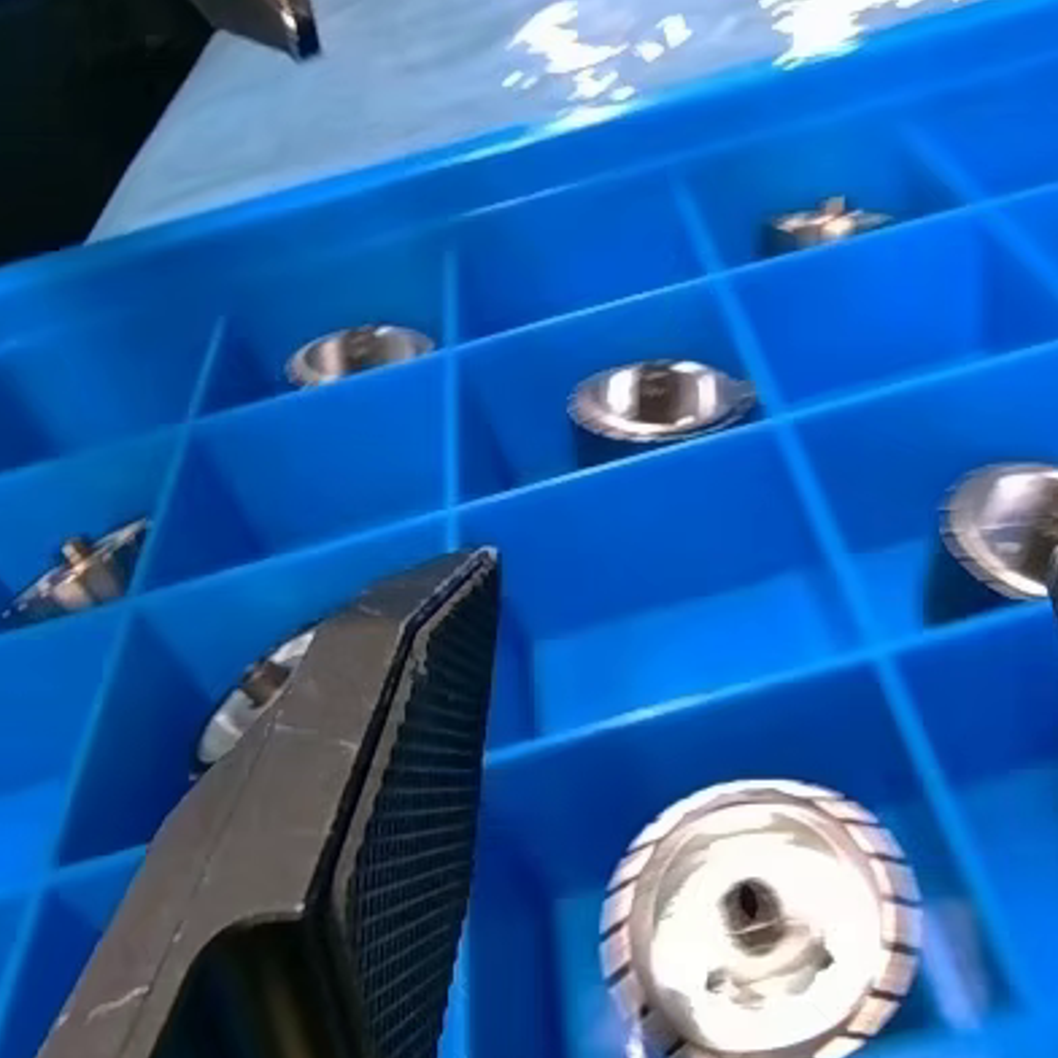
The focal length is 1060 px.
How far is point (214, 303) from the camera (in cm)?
23.0
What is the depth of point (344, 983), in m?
0.062
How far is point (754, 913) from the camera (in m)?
0.129
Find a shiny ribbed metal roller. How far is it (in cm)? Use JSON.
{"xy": [762, 910], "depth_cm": 12.9}
